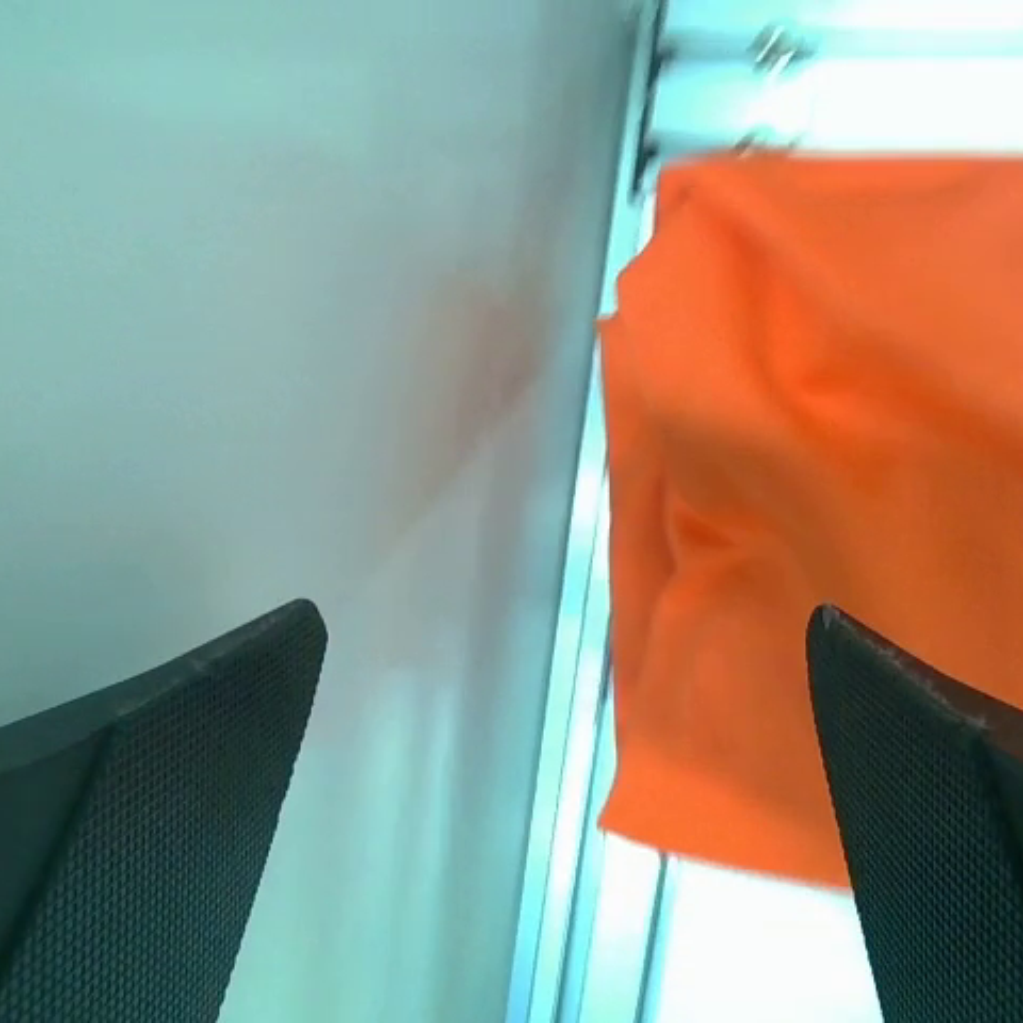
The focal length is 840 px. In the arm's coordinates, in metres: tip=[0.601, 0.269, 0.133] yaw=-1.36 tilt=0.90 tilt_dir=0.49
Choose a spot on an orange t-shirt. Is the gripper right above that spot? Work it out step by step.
Orange t-shirt: pixel (949, 399)
Where the gripper would land: (669, 574)
Gap right in the image: about 0.068 m
Gap up in the image: about 0.044 m
Image right, in the arm's axes = (cos(yaw), sin(yaw)) = (cos(-1.36), sin(-1.36)) = (0.209, -0.978)
Image up, in the arm's axes = (-sin(yaw), cos(yaw)) = (0.978, 0.209)
Move = gap right * image right + gap up * image up = 0.068 * (0.209, -0.978) + 0.044 * (0.978, 0.209) = (0.057, -0.057) m
New position = tip + move = (0.601, 0.269) + (0.057, -0.057) = (0.658, 0.212) m
Length of the move = sqrt(0.057^2 + (-0.057)^2) = 0.081 m
Lined up (within 0.02 m)? 0.081 >= 0.02, so no
